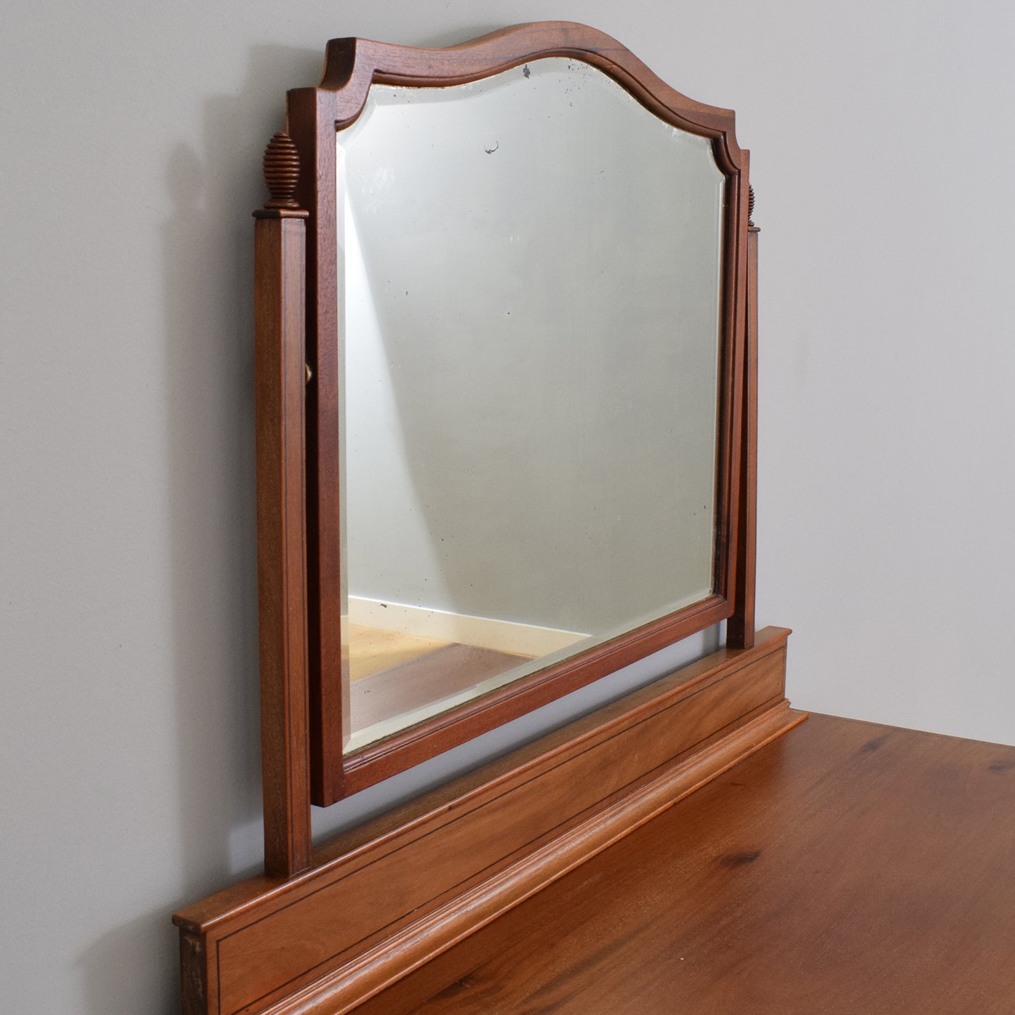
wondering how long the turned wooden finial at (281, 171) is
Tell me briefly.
around 0.2 feet
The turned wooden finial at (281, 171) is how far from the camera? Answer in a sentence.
It's 4.0 feet away.
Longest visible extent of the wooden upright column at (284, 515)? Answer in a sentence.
I make the wooden upright column at (284, 515) about 1.8 feet.
